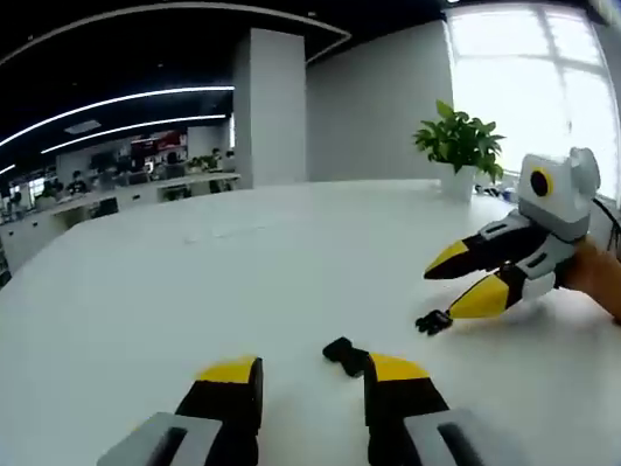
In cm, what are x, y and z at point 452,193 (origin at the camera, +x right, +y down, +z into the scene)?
(51.9, -14.9, 79.0)

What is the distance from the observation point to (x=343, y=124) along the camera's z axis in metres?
3.143

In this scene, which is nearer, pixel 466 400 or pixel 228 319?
pixel 466 400

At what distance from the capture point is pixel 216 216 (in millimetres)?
517

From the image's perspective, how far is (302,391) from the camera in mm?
117

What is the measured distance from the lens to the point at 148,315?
0.574ft

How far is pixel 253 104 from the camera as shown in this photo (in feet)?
9.213

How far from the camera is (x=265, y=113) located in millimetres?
2927

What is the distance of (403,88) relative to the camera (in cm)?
223.4

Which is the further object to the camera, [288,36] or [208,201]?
[288,36]

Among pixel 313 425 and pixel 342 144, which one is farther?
pixel 342 144

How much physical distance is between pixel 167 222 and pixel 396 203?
1.865 feet

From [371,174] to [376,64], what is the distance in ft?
4.679

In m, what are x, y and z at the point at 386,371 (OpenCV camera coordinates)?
(0.030, 0.053, 0.082)

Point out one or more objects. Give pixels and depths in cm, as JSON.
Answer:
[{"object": "potted plant", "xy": [459, 143], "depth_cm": 72.1}]

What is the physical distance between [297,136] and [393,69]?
5.252ft

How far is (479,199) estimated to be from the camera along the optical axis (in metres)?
0.817

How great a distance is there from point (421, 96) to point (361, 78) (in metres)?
0.966
